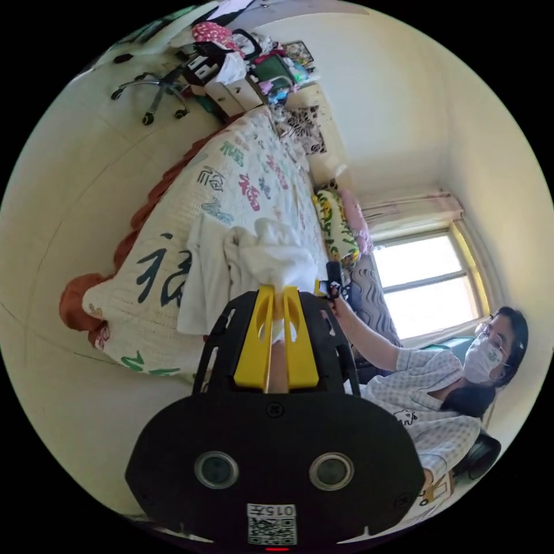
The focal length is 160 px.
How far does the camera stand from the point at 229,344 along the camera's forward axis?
0.075 metres

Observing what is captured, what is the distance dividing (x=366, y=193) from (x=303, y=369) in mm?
3030

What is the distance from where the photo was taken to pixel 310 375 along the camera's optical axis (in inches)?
2.45

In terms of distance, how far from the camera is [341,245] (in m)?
1.641

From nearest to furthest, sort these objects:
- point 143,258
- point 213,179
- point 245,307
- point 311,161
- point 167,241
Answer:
point 245,307 → point 143,258 → point 167,241 → point 213,179 → point 311,161

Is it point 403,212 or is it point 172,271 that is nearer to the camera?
point 172,271

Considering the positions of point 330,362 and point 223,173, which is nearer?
point 330,362

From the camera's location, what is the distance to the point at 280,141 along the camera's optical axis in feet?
3.303

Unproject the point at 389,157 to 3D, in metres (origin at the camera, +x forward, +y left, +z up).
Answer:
(1.601, -1.636, 1.848)

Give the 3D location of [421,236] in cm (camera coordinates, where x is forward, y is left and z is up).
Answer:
(192.5, -228.5, 73.9)

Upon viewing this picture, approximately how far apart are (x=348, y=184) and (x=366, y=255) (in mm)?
1167

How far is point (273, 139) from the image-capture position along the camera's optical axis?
82.7 centimetres

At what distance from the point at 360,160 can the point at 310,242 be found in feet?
6.446

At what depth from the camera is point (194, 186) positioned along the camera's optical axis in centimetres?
21.7

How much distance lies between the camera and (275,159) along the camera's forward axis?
729 mm

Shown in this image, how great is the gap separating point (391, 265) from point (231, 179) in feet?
8.335

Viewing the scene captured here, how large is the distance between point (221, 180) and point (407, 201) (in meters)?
2.909

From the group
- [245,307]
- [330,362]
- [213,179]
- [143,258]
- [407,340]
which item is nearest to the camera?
[330,362]

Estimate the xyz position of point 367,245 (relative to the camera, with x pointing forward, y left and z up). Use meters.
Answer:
(1.846, -1.134, 0.477)

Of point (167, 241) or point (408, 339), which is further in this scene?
point (408, 339)

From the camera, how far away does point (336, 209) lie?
1689 millimetres

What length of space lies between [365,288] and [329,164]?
5.620 feet

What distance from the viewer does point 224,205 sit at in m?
0.292
